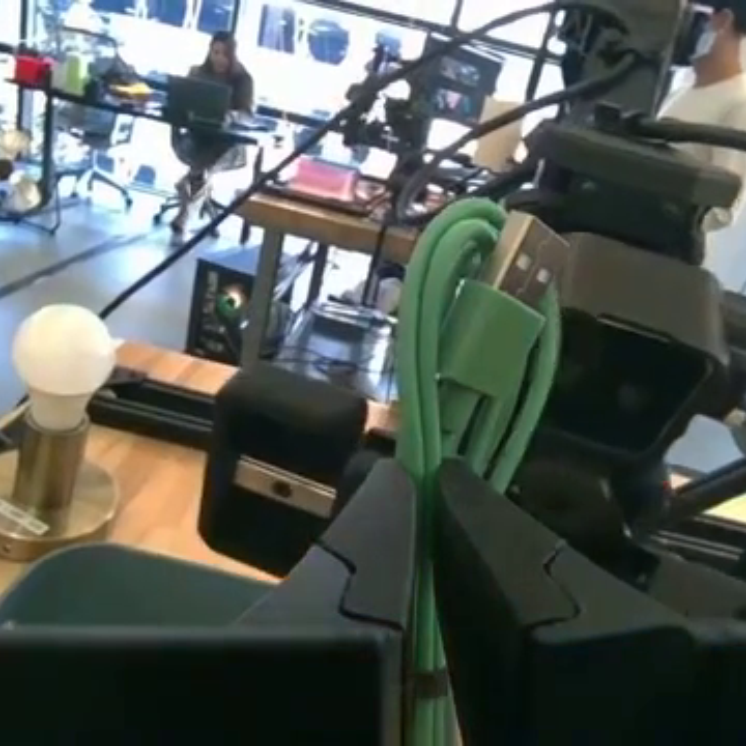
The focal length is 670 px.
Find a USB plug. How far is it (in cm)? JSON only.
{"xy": [529, 257], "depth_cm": 11.8}
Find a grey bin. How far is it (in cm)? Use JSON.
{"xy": [100, 583], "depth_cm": 33.6}
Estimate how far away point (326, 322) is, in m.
2.851
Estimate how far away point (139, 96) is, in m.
3.575
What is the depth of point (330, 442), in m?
0.182
